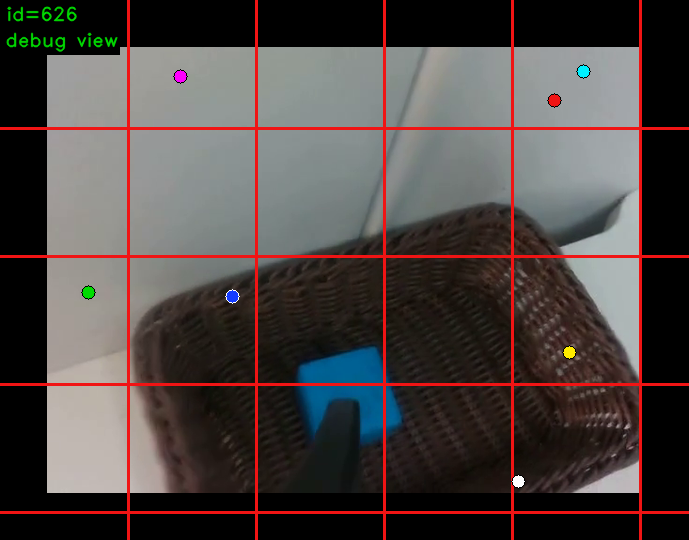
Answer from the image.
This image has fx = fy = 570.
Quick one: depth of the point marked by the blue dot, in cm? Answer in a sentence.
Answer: From the lens, the point marked by the blue dot is about 34.9 centimetres away.
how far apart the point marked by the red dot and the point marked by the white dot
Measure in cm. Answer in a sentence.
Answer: Going straight from the point marked by the red dot to the point marked by the white dot covers 22.6 centimetres.
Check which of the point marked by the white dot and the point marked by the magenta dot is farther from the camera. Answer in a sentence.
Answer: Between the point marked by the white dot and the point marked by the magenta dot, the more distant from the lens is the point marked by the white dot.
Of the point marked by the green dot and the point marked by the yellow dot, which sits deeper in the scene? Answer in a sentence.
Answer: Between the point marked by the green dot and the point marked by the yellow dot, the more distant from the lens is the point marked by the yellow dot.
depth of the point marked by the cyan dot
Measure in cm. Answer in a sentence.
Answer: The point marked by the cyan dot has a depth from the camera of 32.7 centimetres.
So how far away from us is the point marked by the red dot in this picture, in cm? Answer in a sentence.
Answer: The point marked by the red dot has a depth from the camera of 34.0 centimetres.
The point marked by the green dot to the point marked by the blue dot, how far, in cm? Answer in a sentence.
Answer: The estimated distance from the point marked by the blue dot to the point marked by the green dot is 7.8 centimetres.
